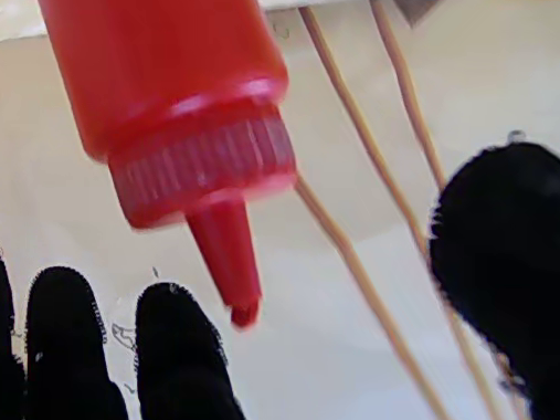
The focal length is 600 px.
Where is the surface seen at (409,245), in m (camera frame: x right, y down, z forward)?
(0.079, 0.023, 0.425)

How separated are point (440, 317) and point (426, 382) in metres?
0.04

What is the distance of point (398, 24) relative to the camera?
1.600 ft

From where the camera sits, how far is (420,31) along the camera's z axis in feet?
1.64

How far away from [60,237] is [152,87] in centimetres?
19.1

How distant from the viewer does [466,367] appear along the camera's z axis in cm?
41.2

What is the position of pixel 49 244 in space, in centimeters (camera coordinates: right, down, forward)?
(-10.9, 1.7, 27.3)

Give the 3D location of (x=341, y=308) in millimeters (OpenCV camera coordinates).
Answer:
(33, 58, 380)

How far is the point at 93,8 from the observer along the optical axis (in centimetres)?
10.6

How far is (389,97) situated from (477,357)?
18.2 centimetres

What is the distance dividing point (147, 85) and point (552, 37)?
544 millimetres

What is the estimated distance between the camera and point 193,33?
0.11m

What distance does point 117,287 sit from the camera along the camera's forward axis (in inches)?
11.07

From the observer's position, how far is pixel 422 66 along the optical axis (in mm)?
489

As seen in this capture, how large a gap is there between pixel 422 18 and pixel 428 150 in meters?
0.11

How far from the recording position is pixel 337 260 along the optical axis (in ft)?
1.28

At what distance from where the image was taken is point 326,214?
39.7 cm
